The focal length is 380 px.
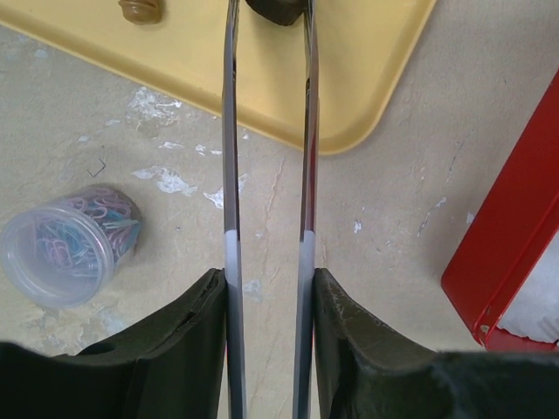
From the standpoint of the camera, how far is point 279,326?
270mm

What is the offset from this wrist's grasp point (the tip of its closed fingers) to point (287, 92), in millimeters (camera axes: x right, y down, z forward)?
(8, -94, 71)

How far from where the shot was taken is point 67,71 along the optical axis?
0.23 meters

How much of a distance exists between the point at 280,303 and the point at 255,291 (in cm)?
2.0

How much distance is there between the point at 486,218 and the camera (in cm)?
22.0

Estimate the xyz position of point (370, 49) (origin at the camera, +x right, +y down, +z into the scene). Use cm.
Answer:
(5.1, -8.9, 20.7)

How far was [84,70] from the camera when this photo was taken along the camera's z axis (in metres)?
0.23

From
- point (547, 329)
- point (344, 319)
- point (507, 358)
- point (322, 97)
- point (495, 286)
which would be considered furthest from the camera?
point (547, 329)

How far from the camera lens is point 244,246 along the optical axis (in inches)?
9.99

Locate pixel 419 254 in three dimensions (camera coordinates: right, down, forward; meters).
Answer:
(0.093, 0.030, 0.245)

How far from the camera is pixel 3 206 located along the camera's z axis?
259 millimetres

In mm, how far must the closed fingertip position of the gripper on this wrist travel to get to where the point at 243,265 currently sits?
113

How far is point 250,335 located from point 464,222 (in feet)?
0.55

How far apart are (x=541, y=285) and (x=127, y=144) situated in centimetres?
28.2

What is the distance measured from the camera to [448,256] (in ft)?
0.80

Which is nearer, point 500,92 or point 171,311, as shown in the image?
point 171,311

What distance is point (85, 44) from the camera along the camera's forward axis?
0.724 feet

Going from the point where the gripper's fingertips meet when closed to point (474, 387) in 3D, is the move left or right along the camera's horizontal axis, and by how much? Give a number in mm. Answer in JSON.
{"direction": "right", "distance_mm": 19}

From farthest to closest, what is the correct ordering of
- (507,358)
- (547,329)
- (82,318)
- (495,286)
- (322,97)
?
(82,318) > (547,329) > (322,97) > (495,286) > (507,358)

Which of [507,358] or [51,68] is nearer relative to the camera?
[507,358]

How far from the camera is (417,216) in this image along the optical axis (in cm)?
23.7

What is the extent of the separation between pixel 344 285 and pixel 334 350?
0.586 ft

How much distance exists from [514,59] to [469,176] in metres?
0.07

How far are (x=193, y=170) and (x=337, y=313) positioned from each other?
0.17 metres

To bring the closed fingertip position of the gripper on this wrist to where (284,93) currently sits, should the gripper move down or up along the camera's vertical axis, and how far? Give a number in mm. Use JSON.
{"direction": "up", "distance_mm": 94}

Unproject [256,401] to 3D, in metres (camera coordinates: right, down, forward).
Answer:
(-0.018, 0.150, 0.293)
